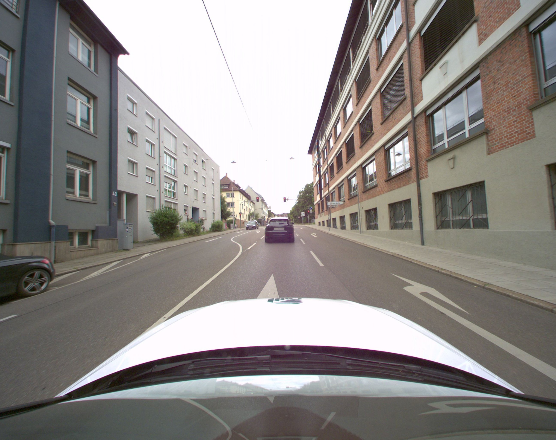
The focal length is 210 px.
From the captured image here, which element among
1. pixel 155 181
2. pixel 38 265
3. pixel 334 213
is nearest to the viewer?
pixel 38 265

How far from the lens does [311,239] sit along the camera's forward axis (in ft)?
51.6

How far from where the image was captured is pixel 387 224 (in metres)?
13.2

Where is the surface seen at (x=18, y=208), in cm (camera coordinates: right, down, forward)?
(-1031, -38, 814)

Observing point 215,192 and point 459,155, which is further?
point 215,192

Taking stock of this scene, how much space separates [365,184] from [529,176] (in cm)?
1159

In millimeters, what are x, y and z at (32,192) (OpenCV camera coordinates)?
(-10224, -1064, 8540)

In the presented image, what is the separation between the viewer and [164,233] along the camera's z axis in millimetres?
18727

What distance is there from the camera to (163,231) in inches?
724

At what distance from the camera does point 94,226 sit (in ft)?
37.5

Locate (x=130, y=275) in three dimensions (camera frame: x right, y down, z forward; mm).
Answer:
(-4787, 1790, 6598)

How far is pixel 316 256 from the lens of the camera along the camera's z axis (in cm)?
828

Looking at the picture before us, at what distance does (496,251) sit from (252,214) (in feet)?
240

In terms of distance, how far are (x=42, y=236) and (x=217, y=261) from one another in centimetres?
782

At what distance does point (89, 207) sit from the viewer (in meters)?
11.2

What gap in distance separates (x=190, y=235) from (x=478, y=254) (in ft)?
78.4

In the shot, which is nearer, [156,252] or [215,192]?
[156,252]

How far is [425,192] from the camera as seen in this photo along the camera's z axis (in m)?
9.54

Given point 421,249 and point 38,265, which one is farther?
point 421,249

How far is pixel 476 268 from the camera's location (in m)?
5.58

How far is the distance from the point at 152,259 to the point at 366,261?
9.48 m

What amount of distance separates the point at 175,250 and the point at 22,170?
715 centimetres

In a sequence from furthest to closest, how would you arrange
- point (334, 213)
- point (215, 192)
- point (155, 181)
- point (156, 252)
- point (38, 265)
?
point (215, 192) > point (334, 213) > point (155, 181) > point (156, 252) > point (38, 265)
